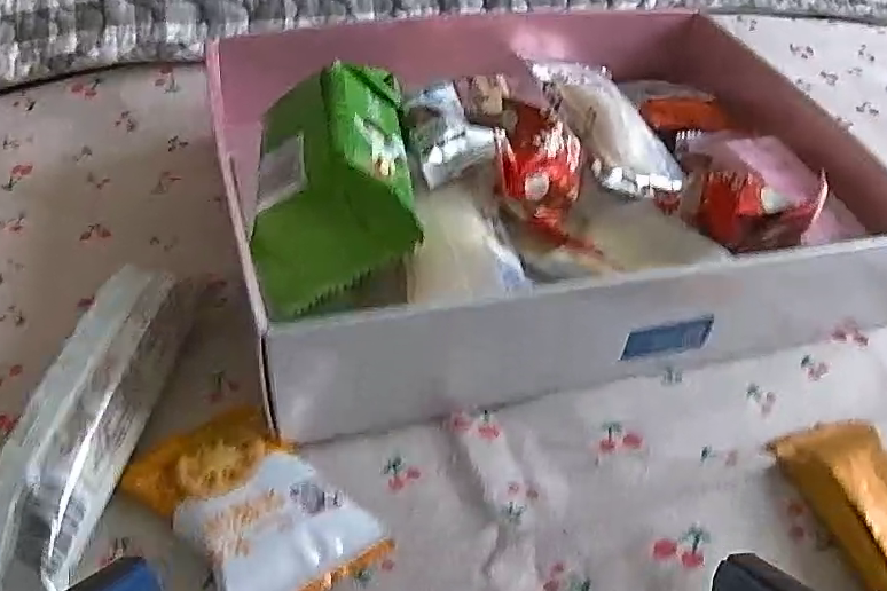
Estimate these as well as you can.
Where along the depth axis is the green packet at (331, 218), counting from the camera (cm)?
26.5 cm.
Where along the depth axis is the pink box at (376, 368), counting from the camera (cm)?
23.7 cm.
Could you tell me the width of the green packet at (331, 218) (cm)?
5.1 cm.
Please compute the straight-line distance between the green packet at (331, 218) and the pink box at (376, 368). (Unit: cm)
5.7 cm.
